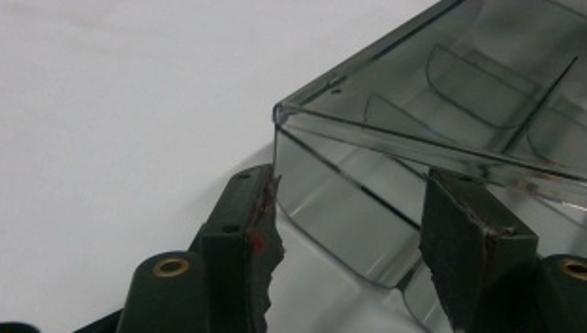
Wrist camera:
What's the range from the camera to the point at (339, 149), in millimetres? 186 millimetres
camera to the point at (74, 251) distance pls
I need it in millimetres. 146 millimetres
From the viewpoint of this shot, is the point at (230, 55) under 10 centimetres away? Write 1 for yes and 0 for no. 0
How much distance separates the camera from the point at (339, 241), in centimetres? 15.6 centimetres
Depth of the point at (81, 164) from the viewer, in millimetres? 172 millimetres
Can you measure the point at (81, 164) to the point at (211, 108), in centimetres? 6.2 centimetres
